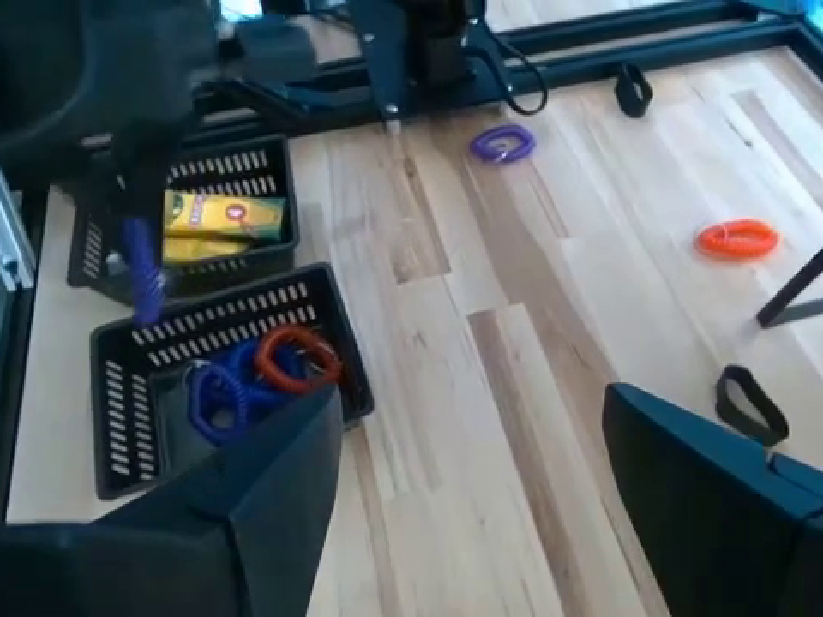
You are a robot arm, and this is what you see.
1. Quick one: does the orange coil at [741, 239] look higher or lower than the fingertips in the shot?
Higher.
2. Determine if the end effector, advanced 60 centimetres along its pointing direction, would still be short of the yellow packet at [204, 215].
Nope.
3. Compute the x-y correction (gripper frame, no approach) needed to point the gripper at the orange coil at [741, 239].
Right by 23.3 centimetres; down by 4.5 centimetres.
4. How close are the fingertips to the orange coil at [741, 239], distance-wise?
Roughly 40.7 centimetres.
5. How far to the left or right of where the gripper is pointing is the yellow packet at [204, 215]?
Left by 18.3 centimetres.
